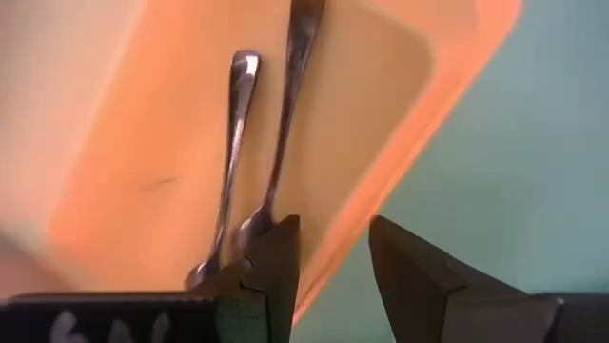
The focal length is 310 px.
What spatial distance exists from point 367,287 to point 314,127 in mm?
97

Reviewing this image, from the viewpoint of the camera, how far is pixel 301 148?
17.3cm

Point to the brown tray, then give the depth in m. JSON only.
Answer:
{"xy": [409, 86], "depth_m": 0.161}

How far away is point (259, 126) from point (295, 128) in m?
0.021

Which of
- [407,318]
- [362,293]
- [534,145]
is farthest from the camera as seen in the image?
[362,293]

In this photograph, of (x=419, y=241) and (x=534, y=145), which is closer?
(x=419, y=241)

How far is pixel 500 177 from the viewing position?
15.7cm

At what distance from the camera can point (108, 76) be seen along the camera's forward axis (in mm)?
194

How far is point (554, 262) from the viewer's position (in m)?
0.155

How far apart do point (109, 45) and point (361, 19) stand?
0.156 metres

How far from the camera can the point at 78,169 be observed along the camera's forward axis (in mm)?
203

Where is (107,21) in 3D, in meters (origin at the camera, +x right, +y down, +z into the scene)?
(-0.125, -0.096, 0.191)

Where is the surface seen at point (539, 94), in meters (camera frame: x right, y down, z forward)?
(0.114, -0.039, 0.150)

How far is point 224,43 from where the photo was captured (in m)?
0.175

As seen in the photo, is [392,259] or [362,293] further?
[362,293]

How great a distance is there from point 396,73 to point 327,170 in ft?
0.204

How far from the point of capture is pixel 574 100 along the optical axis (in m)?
0.147

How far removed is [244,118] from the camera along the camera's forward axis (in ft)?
0.568
